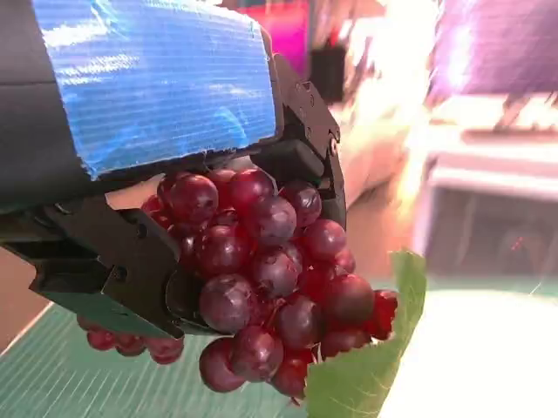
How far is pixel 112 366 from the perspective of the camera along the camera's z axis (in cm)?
28.9

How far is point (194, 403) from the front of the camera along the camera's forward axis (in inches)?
10.05

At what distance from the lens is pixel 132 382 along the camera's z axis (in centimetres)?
27.4

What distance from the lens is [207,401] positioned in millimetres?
257

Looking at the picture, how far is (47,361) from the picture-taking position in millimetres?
295

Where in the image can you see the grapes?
[262,279]

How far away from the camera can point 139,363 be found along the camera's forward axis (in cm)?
29.1

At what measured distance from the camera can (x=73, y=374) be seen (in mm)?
282

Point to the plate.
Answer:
[488, 357]

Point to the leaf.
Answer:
(375, 367)
